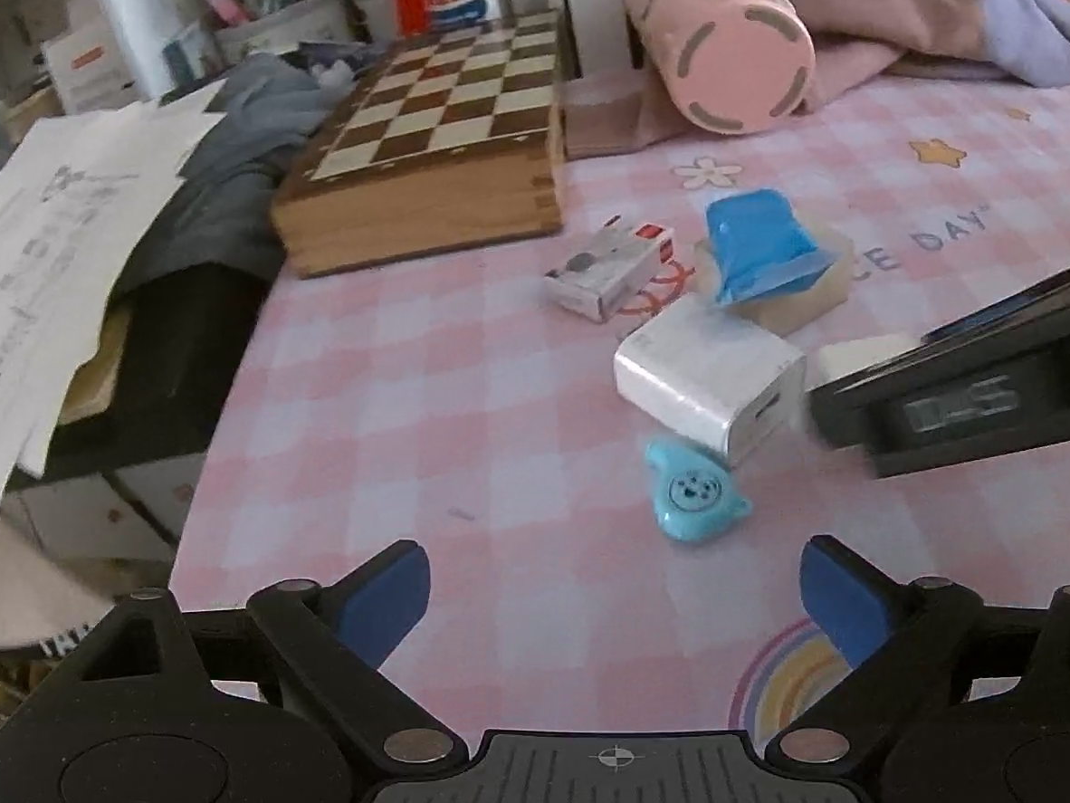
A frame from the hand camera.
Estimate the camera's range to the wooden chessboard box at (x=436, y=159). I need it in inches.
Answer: 11.8
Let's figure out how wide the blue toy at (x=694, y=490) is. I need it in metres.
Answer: 0.026
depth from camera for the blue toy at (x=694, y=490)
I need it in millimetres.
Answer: 206
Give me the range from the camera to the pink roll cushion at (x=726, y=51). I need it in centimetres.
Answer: 33.2
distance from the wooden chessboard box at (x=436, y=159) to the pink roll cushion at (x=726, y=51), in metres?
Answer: 0.165
